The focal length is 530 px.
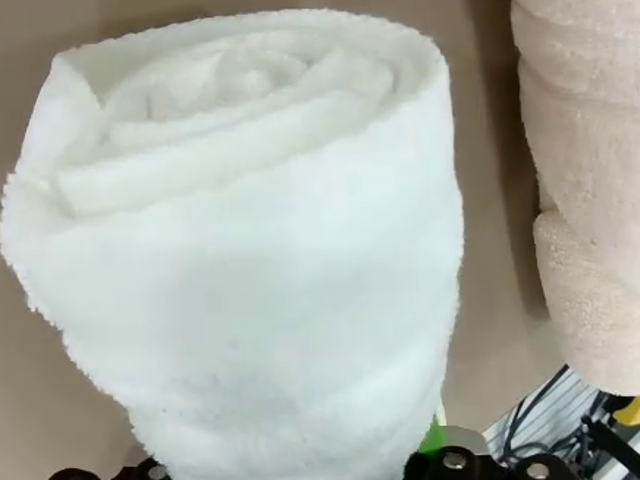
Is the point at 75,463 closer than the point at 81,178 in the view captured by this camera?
No

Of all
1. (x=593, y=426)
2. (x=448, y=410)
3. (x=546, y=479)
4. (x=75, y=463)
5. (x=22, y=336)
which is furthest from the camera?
(x=593, y=426)

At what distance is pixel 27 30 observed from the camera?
0.338 feet

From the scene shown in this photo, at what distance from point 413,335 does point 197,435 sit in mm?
38

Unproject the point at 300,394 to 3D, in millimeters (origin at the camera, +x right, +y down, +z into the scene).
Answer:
(-3, 23, 77)

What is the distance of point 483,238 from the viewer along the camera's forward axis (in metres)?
0.19

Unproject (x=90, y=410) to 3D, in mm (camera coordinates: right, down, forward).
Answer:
(-71, 53, 150)

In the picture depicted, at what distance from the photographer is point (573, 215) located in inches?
6.27

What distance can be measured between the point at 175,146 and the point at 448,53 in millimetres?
117

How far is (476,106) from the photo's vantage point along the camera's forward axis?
0.17m

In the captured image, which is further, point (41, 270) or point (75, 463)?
point (75, 463)

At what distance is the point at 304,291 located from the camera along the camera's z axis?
6.8cm

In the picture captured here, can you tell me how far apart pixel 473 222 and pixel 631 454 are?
0.51 metres

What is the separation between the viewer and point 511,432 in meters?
0.55

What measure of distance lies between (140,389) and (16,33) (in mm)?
87

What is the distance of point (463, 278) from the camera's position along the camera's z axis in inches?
7.73

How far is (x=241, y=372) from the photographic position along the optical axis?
0.07 metres

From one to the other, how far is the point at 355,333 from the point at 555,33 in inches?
4.11

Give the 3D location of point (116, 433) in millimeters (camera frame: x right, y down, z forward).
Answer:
(-66, 63, 158)

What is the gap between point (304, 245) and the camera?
6.5 cm

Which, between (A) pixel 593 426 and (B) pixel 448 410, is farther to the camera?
(A) pixel 593 426

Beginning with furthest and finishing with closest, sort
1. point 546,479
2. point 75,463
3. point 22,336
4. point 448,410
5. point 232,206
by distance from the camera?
point 448,410
point 75,463
point 22,336
point 546,479
point 232,206

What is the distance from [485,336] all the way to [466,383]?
25mm
